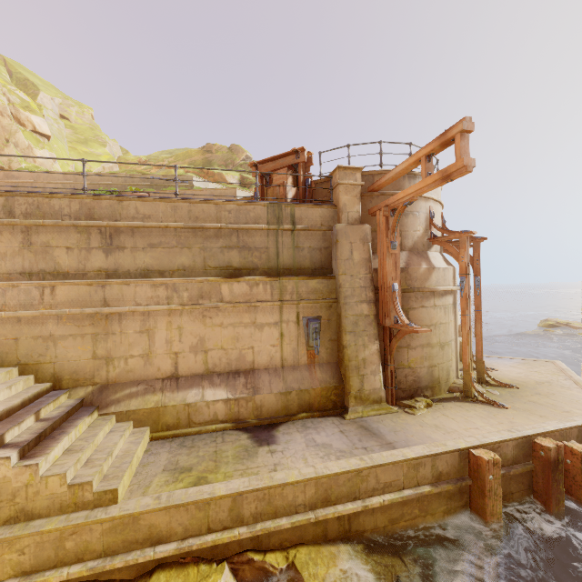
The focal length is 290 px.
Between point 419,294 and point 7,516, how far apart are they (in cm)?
984

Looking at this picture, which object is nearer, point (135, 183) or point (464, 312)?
point (464, 312)

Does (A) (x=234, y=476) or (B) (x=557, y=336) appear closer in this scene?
(A) (x=234, y=476)

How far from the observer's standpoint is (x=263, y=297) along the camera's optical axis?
7988mm

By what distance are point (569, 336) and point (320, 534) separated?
3190cm

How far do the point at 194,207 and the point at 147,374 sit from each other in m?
4.44

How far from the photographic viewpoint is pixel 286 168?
9281 millimetres

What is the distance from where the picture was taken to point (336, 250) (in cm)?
838

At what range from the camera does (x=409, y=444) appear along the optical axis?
6328 mm

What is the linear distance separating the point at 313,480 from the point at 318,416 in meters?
2.47

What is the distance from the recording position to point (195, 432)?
23.1 ft

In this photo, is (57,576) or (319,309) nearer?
(57,576)

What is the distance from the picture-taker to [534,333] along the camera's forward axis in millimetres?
27703

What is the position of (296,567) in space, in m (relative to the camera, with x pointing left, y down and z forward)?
(-0.08, 4.66, 4.90)

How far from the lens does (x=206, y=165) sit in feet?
86.7

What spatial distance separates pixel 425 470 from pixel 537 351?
84.6 feet

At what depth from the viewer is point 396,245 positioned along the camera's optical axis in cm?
801

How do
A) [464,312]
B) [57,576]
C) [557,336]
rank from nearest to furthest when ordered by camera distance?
[57,576]
[464,312]
[557,336]

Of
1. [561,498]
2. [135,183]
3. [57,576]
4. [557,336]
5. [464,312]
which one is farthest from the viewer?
[557,336]

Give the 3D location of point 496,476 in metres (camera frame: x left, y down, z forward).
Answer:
(-4.13, 3.73, 5.83)

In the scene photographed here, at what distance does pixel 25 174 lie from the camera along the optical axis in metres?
15.0

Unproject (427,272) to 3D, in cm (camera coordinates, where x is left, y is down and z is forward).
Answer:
(-418, -57, 889)

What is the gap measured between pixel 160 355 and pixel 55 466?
2935mm
